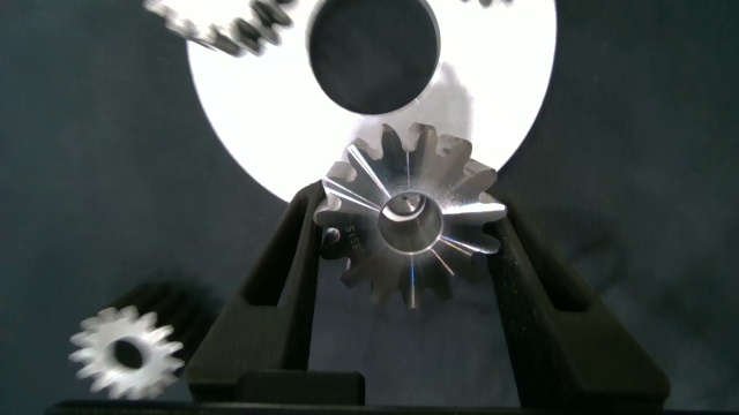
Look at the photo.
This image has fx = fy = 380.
Between the smaller gear at [125, 352] and the larger gear at [411, 216], the one closer to the camera is the larger gear.
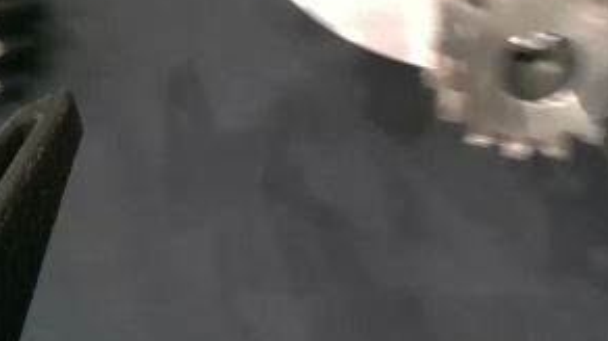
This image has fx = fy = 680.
Between the smaller gear at [540, 48] and the spot at [296, 127], the one closer to the camera is the smaller gear at [540, 48].
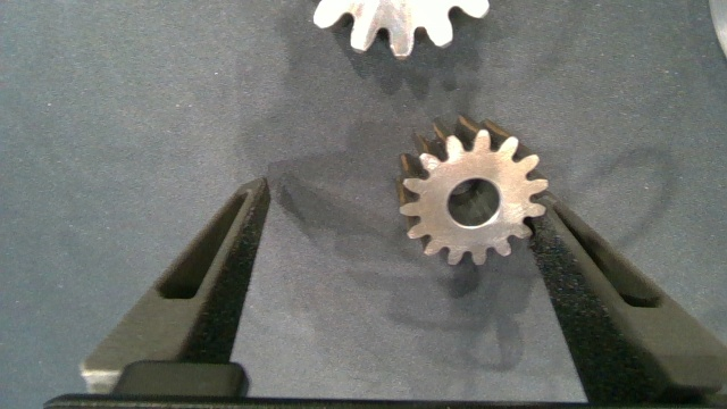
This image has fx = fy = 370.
Between the smaller gear at [471, 201] and the spot at [428, 356], the one closer to the camera is the smaller gear at [471, 201].
